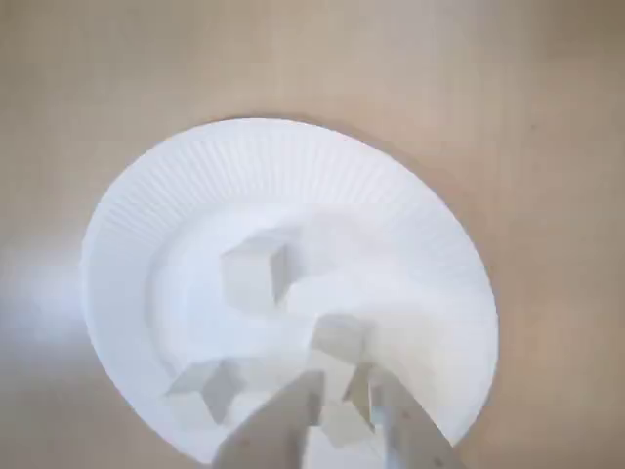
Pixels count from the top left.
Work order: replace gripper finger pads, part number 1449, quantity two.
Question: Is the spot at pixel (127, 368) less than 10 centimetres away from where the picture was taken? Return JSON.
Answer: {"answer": false}

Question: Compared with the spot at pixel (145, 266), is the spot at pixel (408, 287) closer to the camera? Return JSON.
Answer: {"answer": true}

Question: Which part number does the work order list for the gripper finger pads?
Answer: The part number listed is 1449.

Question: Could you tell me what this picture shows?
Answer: A blurry view from above shows a gripper reaching toward several small pale blocks on a round, ridged-rim plate, which sits on a wood-like surface.

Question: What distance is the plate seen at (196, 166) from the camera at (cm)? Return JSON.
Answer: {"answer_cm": 14.4}

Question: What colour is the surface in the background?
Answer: It is a light brown or tan colour.

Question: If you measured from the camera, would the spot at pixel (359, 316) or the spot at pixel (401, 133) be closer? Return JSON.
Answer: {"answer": "spot at pixel (401, 133)"}

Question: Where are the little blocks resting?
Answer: On the plate

